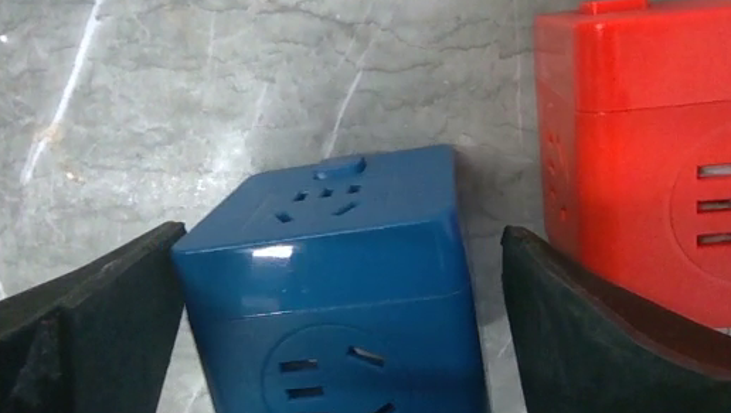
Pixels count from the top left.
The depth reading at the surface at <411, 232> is 4.5 inches.
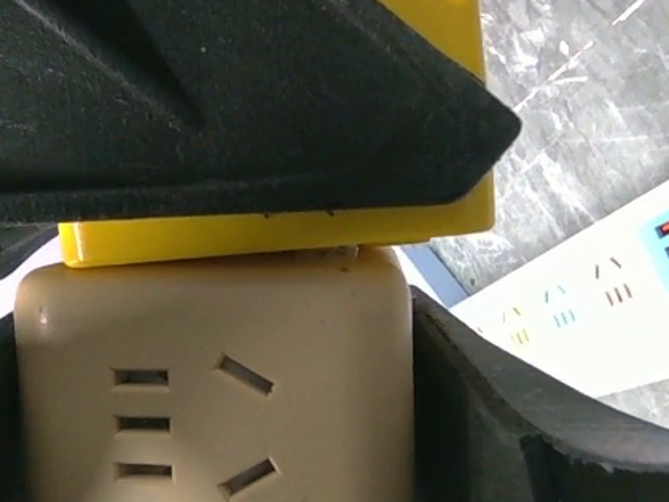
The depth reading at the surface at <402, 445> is 3.9 inches.
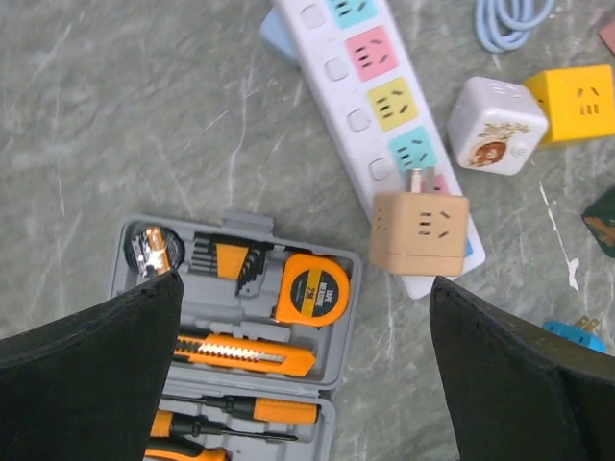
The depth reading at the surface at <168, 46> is 14.2 inches.
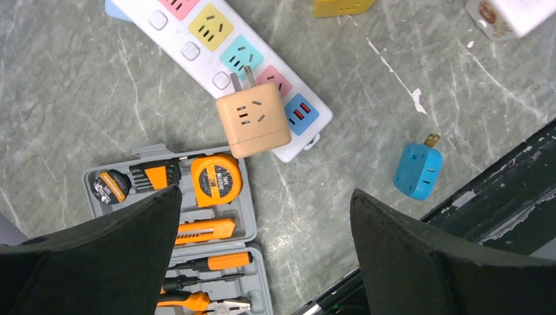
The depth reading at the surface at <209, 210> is 13.8 inches.
